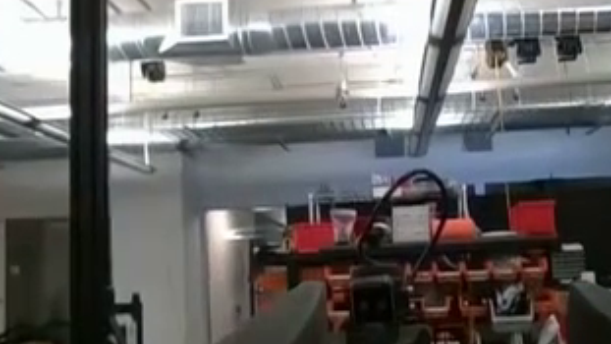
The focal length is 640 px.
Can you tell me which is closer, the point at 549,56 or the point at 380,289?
the point at 380,289

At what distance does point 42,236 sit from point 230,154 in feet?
5.930

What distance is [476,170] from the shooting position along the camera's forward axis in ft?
16.930

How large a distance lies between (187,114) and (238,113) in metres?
0.442

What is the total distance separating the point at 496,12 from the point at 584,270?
6.578ft

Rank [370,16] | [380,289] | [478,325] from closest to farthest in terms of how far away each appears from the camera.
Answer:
[380,289] < [478,325] < [370,16]

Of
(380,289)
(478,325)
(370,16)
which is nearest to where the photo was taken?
(380,289)

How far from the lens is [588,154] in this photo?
16.352 feet

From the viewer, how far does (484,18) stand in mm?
4078

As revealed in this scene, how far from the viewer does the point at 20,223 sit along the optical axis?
594.4cm

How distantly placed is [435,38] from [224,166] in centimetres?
296.7

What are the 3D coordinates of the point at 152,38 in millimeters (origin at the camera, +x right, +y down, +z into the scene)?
(-1011, -894, 4457)

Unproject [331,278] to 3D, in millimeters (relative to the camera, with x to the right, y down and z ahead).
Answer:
(110, 433, 2578)

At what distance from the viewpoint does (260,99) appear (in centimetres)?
539.8

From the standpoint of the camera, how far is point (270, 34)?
4330mm

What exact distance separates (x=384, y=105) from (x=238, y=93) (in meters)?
1.219

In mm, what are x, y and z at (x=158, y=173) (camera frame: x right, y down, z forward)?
(-1318, 25, 5993)

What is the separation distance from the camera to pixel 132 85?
17.614 ft

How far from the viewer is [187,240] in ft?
18.919

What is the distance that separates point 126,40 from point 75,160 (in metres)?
3.889

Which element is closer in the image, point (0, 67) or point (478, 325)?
point (478, 325)

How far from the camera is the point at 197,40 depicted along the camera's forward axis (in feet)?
14.269
